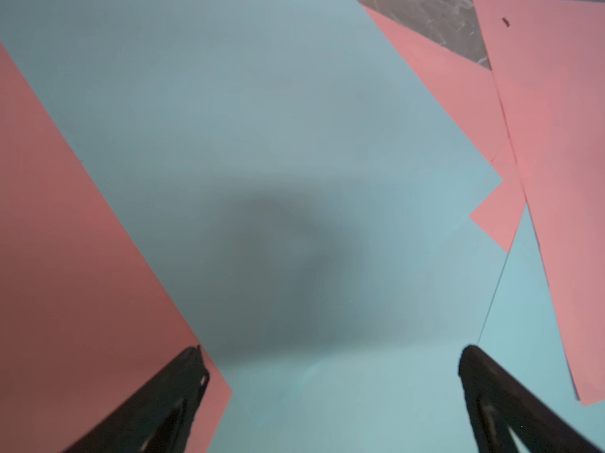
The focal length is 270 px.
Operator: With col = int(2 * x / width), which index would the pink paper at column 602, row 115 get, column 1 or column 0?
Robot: Column 1
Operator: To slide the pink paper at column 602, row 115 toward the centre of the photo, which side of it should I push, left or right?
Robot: Right
